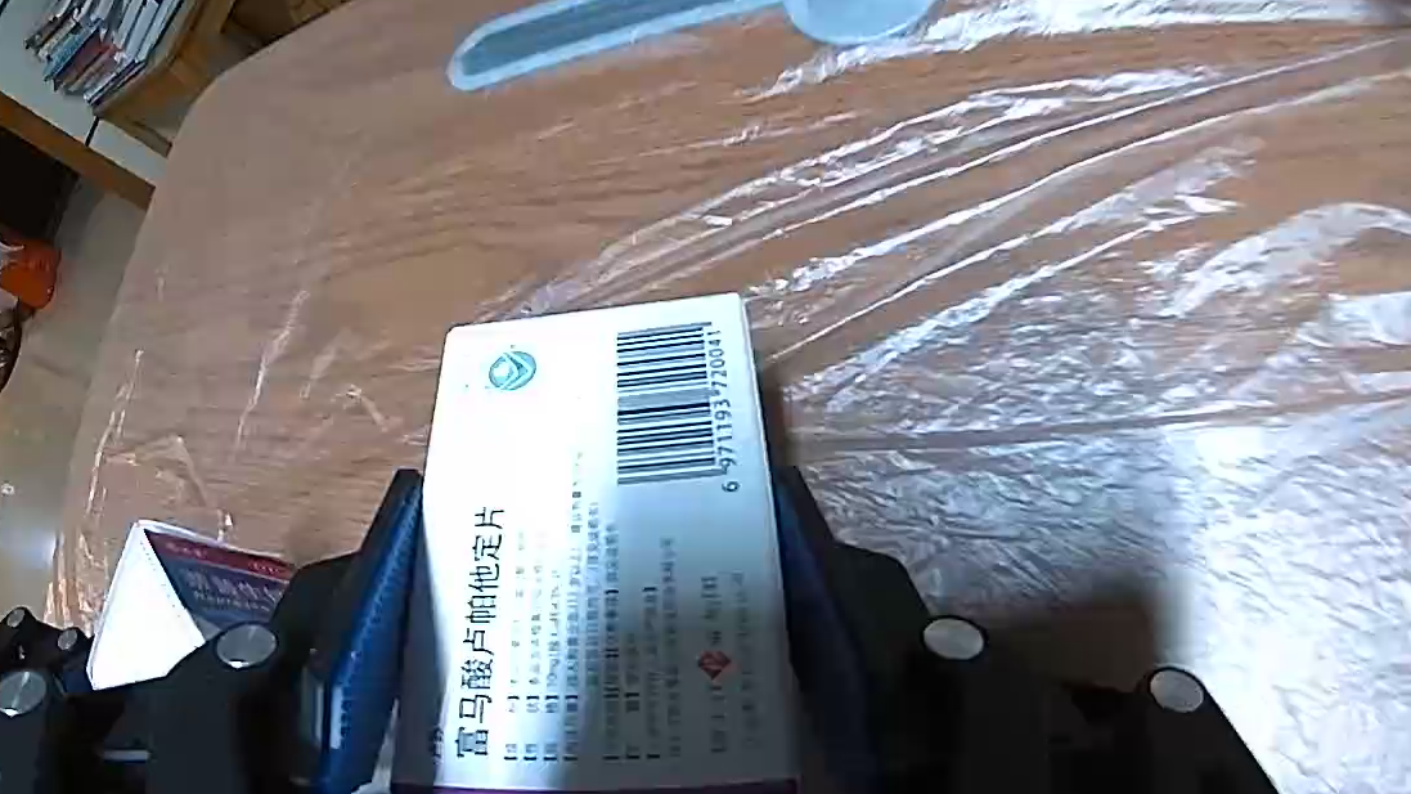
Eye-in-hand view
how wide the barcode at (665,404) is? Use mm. ~15 millimeters
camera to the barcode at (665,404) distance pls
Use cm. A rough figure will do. ~11 centimeters
